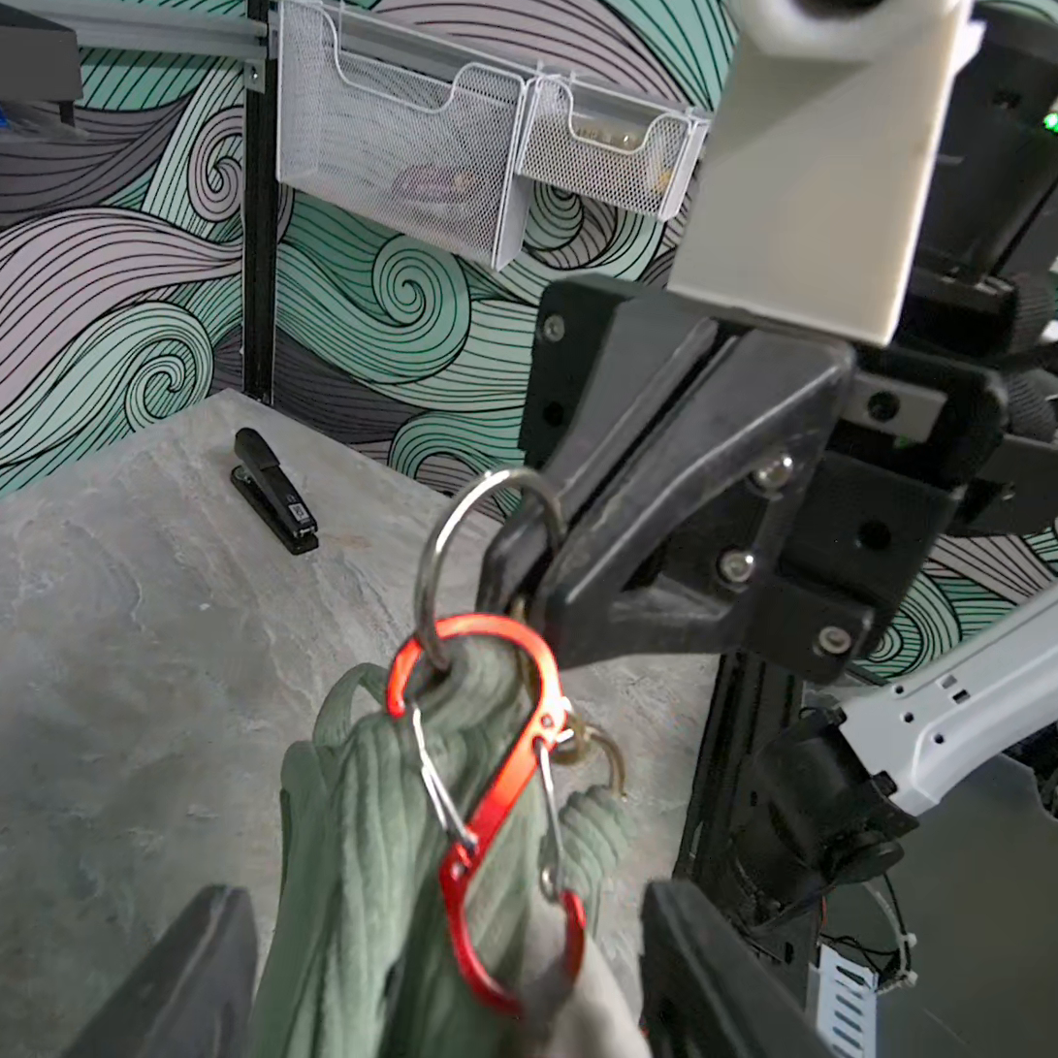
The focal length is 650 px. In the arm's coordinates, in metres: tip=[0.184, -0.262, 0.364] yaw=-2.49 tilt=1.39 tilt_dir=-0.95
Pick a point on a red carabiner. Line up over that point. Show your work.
Red carabiner: pixel (503, 779)
Going straight down, the gripper lands at: (441, 930)
Gap right in the image ≈ 0.008 m
Gap up in the image ≈ 0.015 m
Image right, in the arm's axes = (cos(yaw), sin(yaw)) = (cos(-2.49), sin(-2.49)) = (-0.795, -0.606)
Image up, in the arm's axes = (-sin(yaw), cos(yaw)) = (0.606, -0.795)
Move = gap right × image right + gap up × image up = 0.008 × (-0.795, -0.606) + 0.015 × (0.606, -0.795) = (0.003, -0.017) m
Target = tip + move = (0.184, -0.262) + (0.003, -0.017) = (0.187, -0.279) m
Length of the move = √(0.003² + (-0.017)²) = 0.017 m
Lined up to begin with (within 0.02 m)? 0.017 < 0.02, so yes
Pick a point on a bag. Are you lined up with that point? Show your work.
Bag: pixel (363, 861)
Going straight down, the gripper lands at: (441, 930)
Gap right in the image ≈ -0.012 m
Gap up in the image ≈ 0.005 m
Image right, in the arm's axes = (cos(yaw), sin(yaw)) = (cos(-2.49), sin(-2.49)) = (-0.795, -0.606)
Image up, in the arm's axes = (-sin(yaw), cos(yaw)) = (0.606, -0.795)
Move = gap right × image right + gap up × image up = -0.012 × (-0.795, -0.606) + 0.005 × (0.606, -0.795) = (0.013, 0.003) m
Target = tip + move = (0.184, -0.262) + (0.013, 0.003) = (0.197, -0.259) m
Length of the move = √(0.013² + 0.003²) = 0.013 m
Lined up (within 0.02 m)? 0.013 < 0.02, so yes
